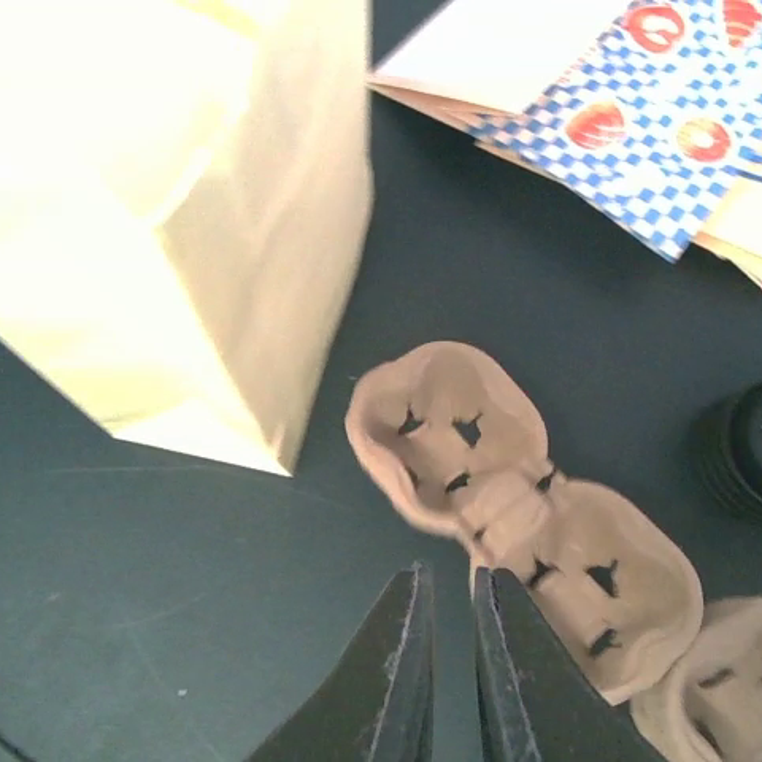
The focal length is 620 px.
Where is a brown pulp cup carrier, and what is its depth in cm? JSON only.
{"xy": [445, 432], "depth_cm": 37.6}
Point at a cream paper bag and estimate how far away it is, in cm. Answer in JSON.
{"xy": [70, 230], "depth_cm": 15.9}
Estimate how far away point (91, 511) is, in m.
0.359
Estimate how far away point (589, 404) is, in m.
0.421
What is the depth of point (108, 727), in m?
0.326
